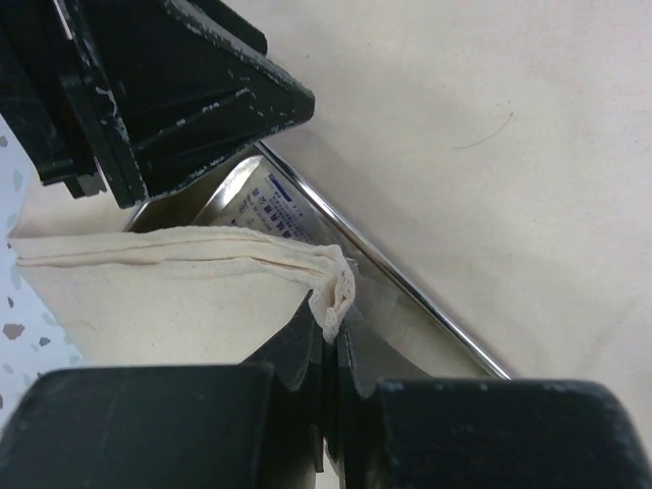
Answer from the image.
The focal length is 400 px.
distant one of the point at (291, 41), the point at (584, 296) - the point at (291, 41)
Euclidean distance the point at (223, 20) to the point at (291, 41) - 62 mm
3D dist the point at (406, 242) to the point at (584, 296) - 91 mm
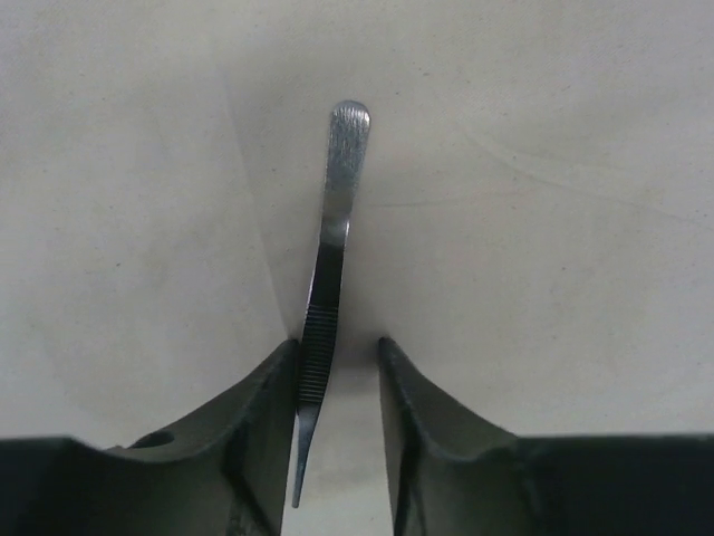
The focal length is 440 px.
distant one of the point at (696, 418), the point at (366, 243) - the point at (696, 418)
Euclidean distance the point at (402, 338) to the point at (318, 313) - 29 mm
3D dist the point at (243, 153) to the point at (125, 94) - 34 mm
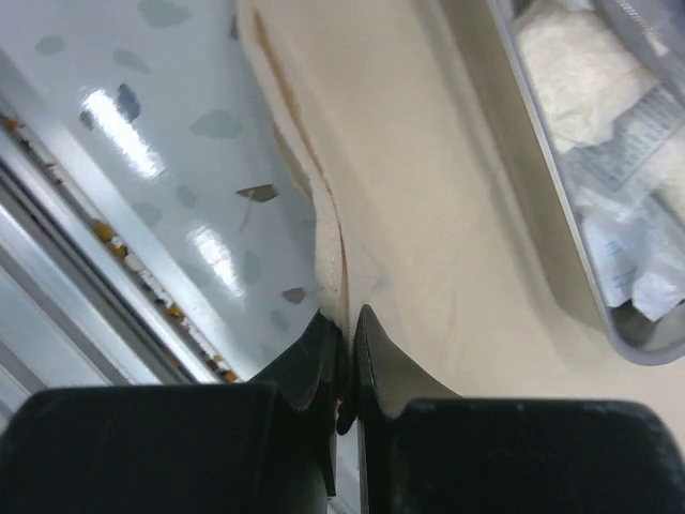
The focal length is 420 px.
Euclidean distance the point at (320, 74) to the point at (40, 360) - 181 mm
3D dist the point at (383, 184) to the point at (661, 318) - 147 mm
